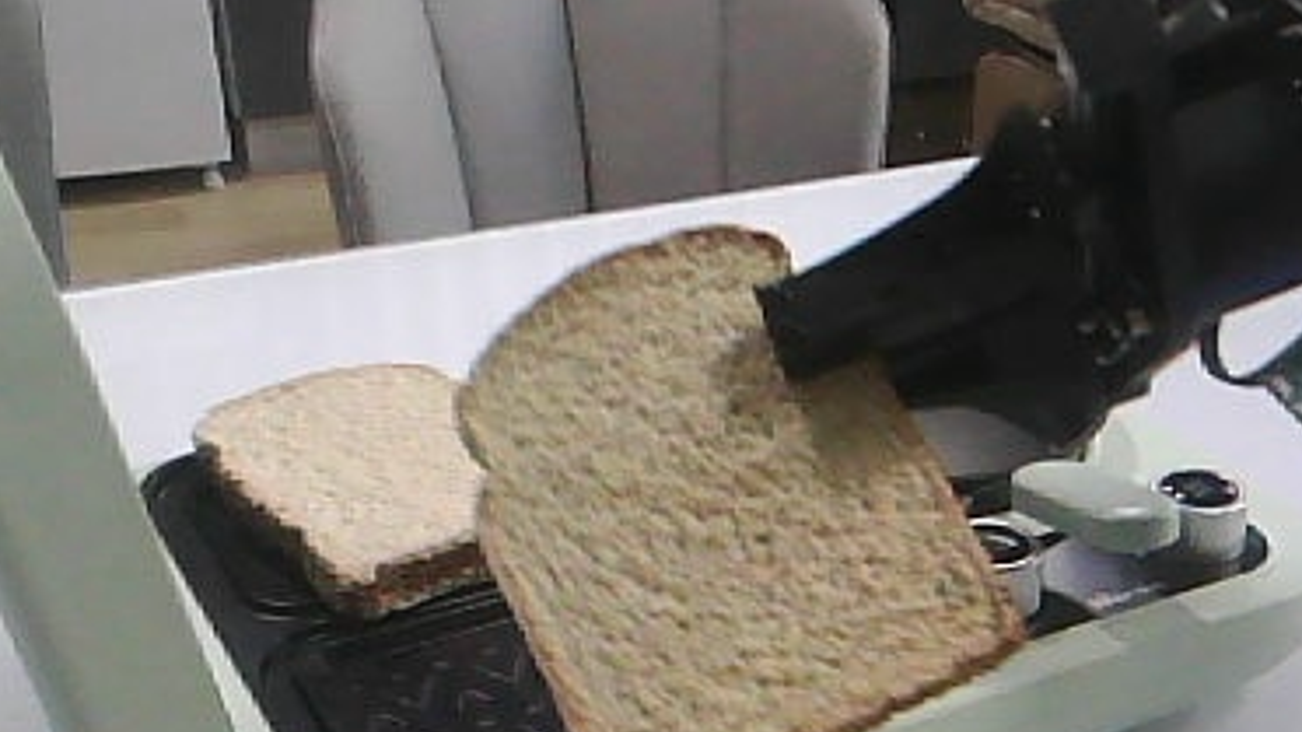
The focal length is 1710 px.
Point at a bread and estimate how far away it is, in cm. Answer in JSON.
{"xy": [736, 562], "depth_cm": 37.6}
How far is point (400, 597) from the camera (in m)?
0.504
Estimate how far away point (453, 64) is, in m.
1.373
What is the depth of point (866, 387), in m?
0.383
